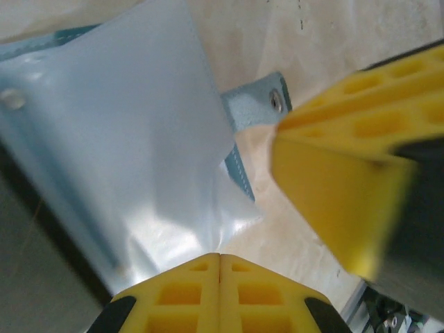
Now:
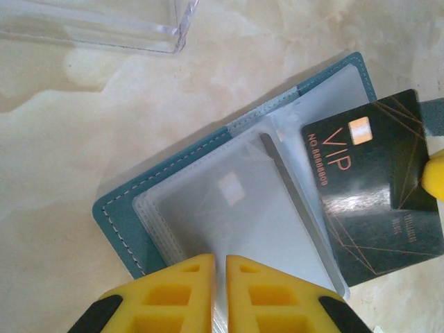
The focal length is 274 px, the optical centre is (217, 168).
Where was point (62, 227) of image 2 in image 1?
out of view
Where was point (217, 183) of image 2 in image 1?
out of view
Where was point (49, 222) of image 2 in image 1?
out of view
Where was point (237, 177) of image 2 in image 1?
out of view
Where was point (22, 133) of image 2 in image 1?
out of view
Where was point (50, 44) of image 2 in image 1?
out of view
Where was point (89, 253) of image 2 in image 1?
out of view
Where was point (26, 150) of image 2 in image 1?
out of view
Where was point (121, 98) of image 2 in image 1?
out of view
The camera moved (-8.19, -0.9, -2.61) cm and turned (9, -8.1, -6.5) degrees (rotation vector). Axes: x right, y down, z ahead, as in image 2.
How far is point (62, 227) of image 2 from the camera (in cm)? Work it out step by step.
Same point in image 1: out of view, so can't triangulate
Depth by eye ≈ 8.4 cm
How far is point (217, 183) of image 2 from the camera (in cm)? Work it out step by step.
Same point in image 1: out of view, so can't triangulate
Depth by eye ≈ 10.1 cm
